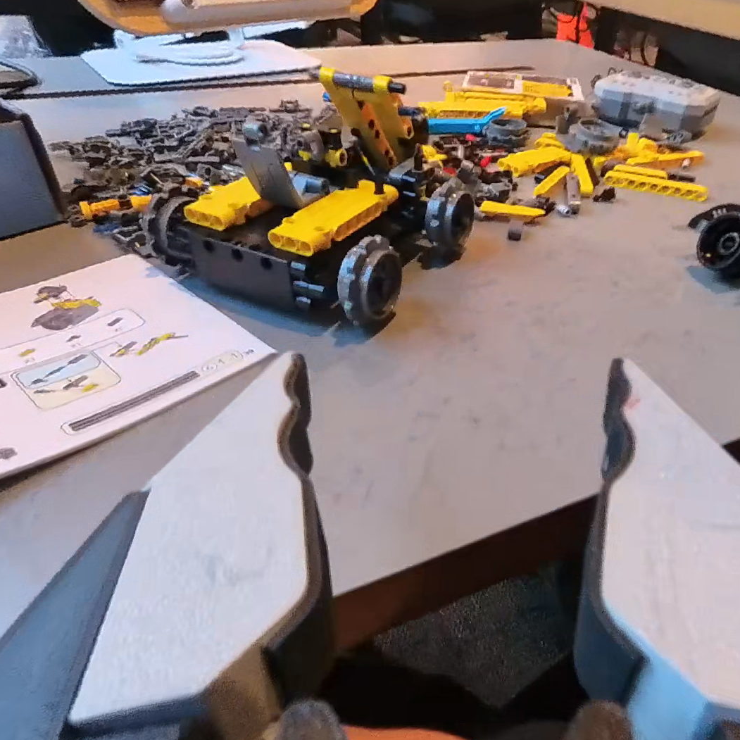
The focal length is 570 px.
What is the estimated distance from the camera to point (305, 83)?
637mm

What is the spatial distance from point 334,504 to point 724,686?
0.466ft

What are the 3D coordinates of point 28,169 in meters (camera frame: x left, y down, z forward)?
(0.174, -0.103, 0.344)

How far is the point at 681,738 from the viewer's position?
0.184 feet

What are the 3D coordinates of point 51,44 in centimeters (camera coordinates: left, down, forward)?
(85.9, -90.0, 184.8)

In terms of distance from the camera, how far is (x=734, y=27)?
0.587 meters

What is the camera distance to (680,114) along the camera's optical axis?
18.25 inches

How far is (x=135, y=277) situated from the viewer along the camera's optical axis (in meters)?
0.310

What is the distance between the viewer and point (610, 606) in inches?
2.58

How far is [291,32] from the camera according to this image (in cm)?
188.1

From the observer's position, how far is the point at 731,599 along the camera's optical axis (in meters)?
0.064

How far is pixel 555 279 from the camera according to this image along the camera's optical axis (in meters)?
0.297

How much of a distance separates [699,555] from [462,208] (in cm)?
26.3

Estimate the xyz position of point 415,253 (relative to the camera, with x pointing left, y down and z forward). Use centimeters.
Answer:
(-2.9, -6.3, 32.4)
